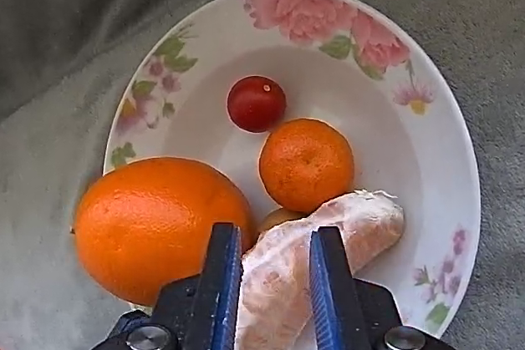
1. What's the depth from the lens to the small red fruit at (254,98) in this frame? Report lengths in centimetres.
21.6 centimetres
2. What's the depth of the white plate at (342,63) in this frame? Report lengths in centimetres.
20.3 centimetres
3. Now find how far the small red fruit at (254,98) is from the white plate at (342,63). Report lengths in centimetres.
4.0 centimetres
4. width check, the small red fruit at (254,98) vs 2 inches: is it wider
no
